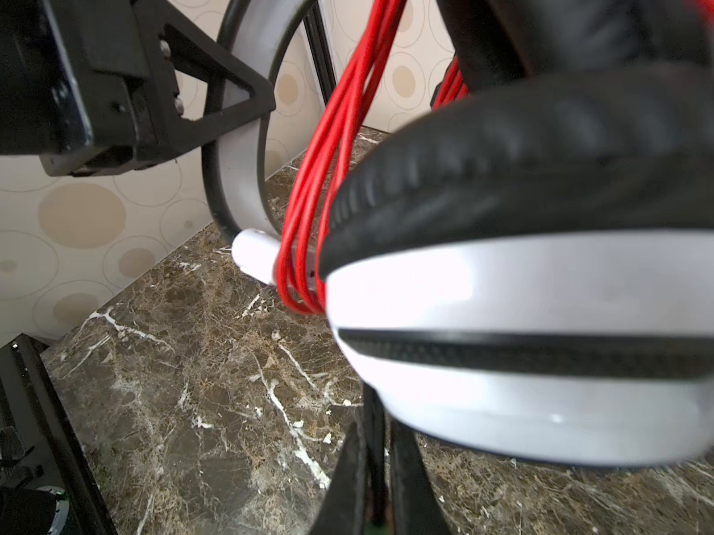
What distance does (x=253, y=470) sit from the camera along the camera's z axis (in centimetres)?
33.6

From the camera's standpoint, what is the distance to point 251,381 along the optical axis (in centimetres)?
39.7

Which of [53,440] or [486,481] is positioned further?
[53,440]

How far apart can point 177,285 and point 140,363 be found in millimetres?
125

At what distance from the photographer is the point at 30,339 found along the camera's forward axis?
53.1 cm

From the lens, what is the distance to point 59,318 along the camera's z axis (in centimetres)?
55.7

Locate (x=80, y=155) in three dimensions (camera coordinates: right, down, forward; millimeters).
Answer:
(-99, -38, 117)

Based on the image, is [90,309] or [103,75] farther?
[90,309]

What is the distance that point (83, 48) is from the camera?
9.7 centimetres

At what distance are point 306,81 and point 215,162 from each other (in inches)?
26.02

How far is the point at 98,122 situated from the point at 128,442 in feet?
1.37

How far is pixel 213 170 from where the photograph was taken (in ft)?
0.55

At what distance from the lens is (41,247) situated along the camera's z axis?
1.654 ft

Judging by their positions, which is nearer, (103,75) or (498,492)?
(103,75)

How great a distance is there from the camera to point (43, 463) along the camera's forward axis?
0.38m

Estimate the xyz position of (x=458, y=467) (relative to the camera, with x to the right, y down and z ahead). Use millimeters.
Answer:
(102, 186, 294)

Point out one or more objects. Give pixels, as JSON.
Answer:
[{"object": "white ear cup", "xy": [556, 286]}]

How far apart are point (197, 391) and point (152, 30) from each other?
0.39 metres
